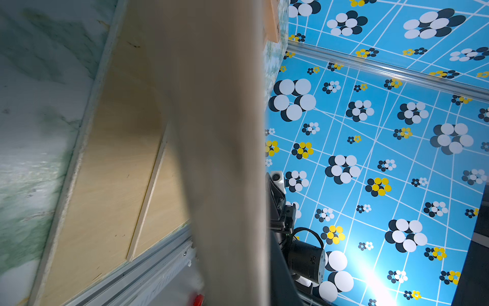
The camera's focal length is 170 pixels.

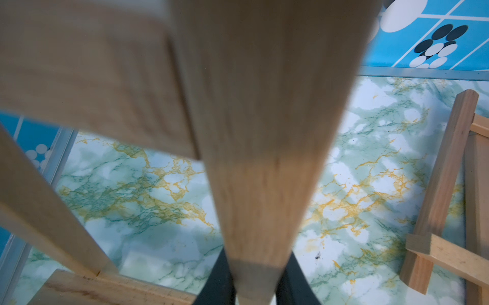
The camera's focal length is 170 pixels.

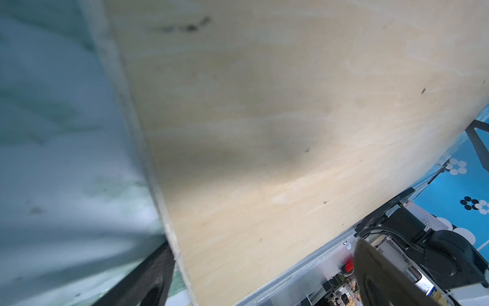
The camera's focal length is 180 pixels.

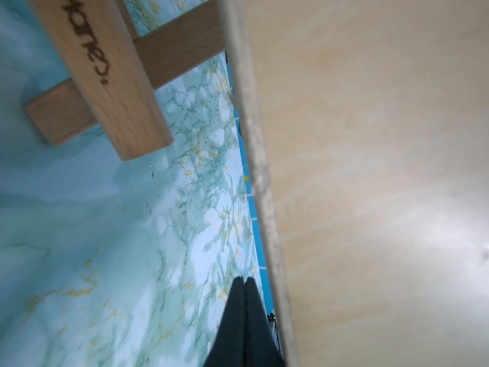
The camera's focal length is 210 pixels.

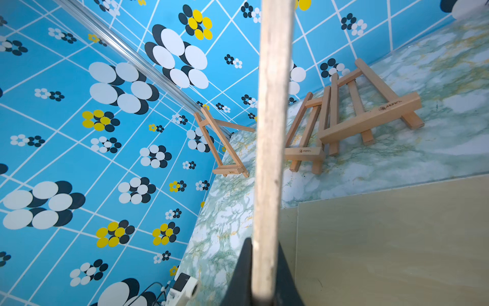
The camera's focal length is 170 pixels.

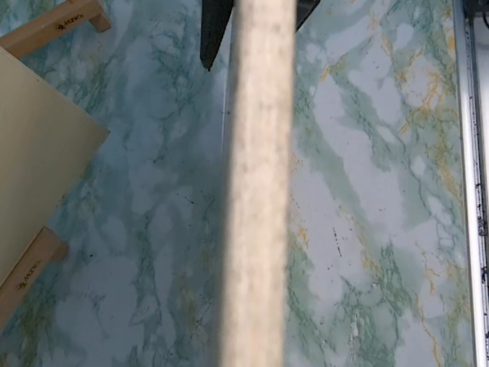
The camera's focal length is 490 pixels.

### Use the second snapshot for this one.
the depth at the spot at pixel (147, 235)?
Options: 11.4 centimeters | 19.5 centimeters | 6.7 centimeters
19.5 centimeters

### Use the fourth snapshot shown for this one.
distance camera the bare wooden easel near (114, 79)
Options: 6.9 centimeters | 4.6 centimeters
6.9 centimeters

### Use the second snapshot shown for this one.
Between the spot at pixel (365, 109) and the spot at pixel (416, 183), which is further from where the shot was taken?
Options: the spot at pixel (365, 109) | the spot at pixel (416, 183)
the spot at pixel (365, 109)

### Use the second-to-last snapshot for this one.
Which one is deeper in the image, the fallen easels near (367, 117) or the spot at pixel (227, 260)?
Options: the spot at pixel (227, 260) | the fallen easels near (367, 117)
the spot at pixel (227, 260)

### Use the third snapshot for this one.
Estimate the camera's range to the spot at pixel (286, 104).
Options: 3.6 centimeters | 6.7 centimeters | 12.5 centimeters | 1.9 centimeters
6.7 centimeters

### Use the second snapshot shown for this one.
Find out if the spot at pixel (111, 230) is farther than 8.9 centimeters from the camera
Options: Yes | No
Yes

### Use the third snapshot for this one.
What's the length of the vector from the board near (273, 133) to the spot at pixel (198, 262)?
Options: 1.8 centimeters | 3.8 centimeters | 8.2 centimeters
8.2 centimeters

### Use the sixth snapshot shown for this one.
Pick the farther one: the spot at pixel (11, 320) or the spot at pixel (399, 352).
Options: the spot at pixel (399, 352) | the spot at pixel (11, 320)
the spot at pixel (11, 320)

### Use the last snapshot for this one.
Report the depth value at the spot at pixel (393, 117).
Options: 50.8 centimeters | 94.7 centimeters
50.8 centimeters

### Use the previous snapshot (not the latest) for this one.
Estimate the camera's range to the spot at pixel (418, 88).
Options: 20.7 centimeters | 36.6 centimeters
36.6 centimeters

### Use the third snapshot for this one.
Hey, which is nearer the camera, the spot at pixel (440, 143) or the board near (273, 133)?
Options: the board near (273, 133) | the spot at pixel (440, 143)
the board near (273, 133)

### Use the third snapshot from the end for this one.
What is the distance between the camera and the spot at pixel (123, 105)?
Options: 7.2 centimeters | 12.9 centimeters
7.2 centimeters

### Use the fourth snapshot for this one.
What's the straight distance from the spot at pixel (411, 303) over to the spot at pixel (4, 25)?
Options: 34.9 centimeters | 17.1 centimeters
17.1 centimeters

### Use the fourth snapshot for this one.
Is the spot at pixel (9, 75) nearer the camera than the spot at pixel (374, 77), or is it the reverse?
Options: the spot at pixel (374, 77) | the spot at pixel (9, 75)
the spot at pixel (374, 77)

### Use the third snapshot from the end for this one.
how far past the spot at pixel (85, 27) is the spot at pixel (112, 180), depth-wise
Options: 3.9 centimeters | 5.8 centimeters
5.8 centimeters

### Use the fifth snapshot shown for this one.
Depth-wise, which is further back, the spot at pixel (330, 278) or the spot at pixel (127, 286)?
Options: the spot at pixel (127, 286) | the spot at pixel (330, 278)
the spot at pixel (127, 286)

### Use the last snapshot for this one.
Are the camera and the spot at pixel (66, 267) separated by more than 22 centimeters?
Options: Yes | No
Yes

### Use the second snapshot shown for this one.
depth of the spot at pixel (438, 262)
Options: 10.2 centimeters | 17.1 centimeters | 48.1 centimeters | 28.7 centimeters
17.1 centimeters

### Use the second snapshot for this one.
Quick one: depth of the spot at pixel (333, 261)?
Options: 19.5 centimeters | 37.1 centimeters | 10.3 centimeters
19.5 centimeters

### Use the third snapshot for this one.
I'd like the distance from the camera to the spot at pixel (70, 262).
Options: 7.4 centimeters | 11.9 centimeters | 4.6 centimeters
7.4 centimeters

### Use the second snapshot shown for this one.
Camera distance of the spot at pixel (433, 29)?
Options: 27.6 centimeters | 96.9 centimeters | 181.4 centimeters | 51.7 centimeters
27.6 centimeters

